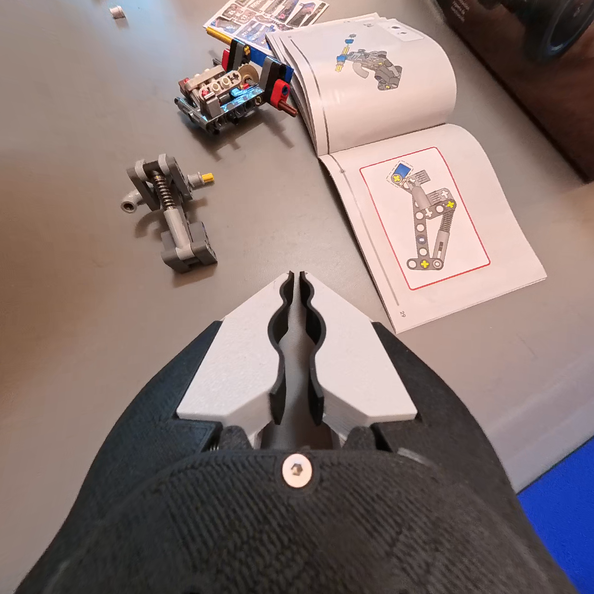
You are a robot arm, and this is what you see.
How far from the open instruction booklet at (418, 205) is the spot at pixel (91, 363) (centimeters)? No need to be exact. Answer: In the real scene, the spot at pixel (91, 363) and the open instruction booklet at (418, 205) are separated by 22 cm, point to point.
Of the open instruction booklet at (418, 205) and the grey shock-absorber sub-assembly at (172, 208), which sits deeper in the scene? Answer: Of the open instruction booklet at (418, 205) and the grey shock-absorber sub-assembly at (172, 208), the one with the larger depth is the open instruction booklet.
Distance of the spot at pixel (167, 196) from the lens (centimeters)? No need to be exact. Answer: From the viewpoint of this photo, the spot at pixel (167, 196) is 13 cm away.
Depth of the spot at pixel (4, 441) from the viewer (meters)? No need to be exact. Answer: From the lens, the spot at pixel (4, 441) is about 0.13 m away.
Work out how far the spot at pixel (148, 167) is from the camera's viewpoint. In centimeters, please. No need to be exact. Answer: The camera is separated from the spot at pixel (148, 167) by 13 cm.
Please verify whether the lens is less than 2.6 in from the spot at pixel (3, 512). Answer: no
